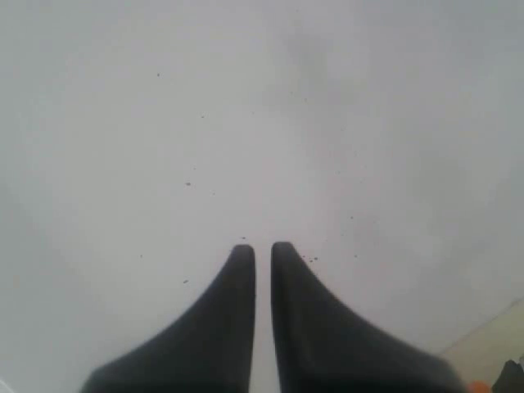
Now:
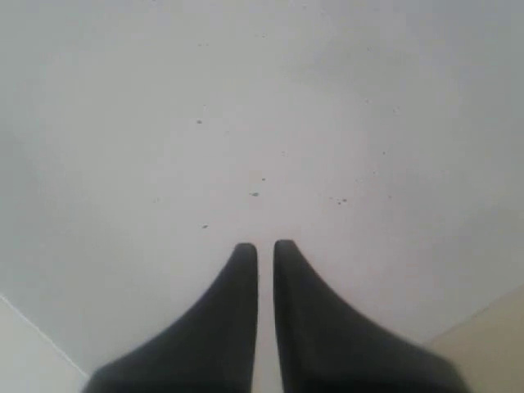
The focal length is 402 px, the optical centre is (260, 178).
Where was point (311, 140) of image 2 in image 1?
[291, 202]
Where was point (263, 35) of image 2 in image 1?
[254, 111]
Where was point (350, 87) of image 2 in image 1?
[327, 158]
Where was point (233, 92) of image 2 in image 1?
[224, 158]
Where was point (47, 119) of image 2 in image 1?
[45, 177]
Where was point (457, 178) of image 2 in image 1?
[415, 239]
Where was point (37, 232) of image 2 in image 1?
[22, 284]
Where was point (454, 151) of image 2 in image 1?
[413, 215]
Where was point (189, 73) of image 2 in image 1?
[185, 140]
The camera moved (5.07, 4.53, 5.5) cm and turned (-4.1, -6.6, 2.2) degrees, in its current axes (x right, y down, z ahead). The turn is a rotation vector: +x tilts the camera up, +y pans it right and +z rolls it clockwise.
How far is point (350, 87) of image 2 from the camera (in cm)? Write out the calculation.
Same point in image 1: (327, 158)
Lens distortion: small
Corrected for the turn = (327, 158) rotated by (4.1, 6.6, -2.2) degrees = (375, 125)
Disparity in y = 125 - 87 = 38 px
Pixels from centre = 125 - 178 = -53 px
Depth = (focal length × move down - pixels from centre × move ahead) / disparity = (402 × 4.53 - (-53) × 5.5) / 38 = (1821.06 - (-291.5)) / 38 = 2112.56 / 38 = 55.6 cm
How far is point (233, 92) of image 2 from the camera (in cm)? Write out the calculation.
Same point in image 1: (224, 158)
Lens distortion: small
Corrected for the turn = (224, 158) rotated by (4.1, 6.6, -2.2) degrees = (269, 130)
Disparity in y = 130 - 92 = 38 px
Pixels from centre = 130 - 178 = -48 px
Depth = (focal length × move down - pixels from centre × move ahead) / disparity = (402 × 4.53 - (-48) × 5.5) / 38 = (1821.06 - (-264)) / 38 = 2085.06 / 38 = 54.9 cm
